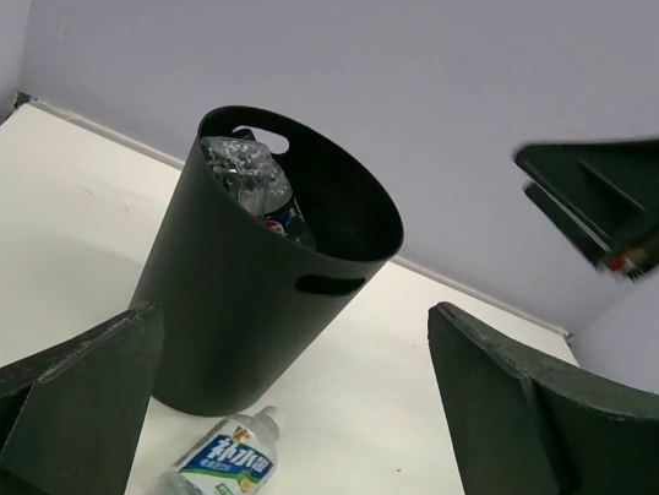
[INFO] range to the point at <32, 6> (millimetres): 622
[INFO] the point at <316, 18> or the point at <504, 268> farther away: point at <504, 268>
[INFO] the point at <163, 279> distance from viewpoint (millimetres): 396
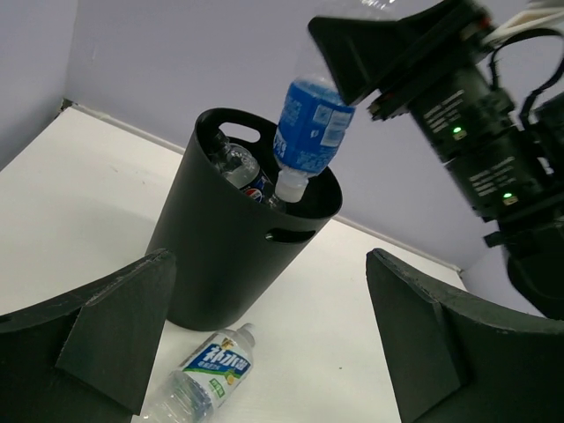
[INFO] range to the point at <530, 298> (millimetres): 243
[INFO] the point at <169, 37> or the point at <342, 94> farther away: point at <169, 37>
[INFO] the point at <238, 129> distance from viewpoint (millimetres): 490
